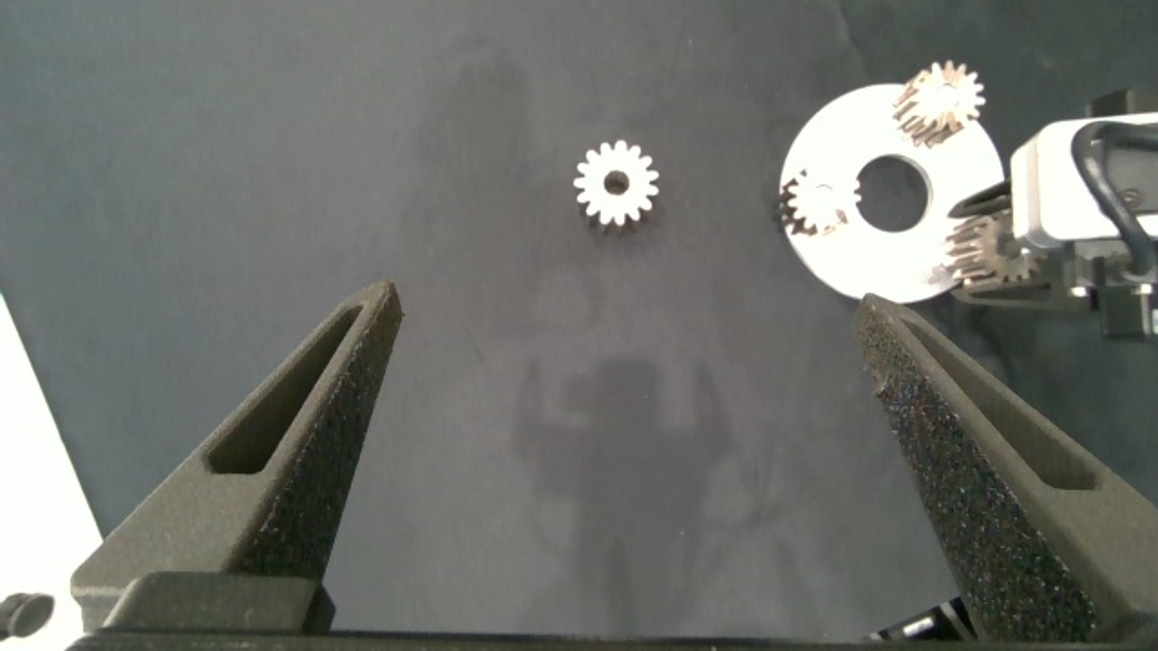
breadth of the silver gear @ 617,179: 48 mm
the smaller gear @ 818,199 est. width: 46 mm
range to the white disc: 373 mm
